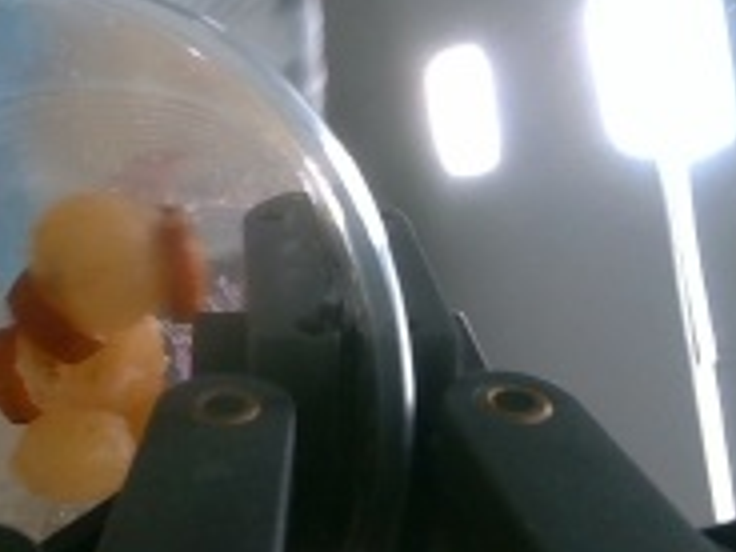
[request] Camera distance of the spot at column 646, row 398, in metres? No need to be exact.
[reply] 1.83 metres
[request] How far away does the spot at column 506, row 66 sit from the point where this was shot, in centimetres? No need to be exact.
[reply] 163 centimetres
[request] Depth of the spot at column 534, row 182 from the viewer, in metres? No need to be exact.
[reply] 1.71 metres
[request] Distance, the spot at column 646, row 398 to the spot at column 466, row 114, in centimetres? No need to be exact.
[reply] 66 centimetres
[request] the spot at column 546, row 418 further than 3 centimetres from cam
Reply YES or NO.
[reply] YES
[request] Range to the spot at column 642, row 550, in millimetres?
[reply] 60 millimetres
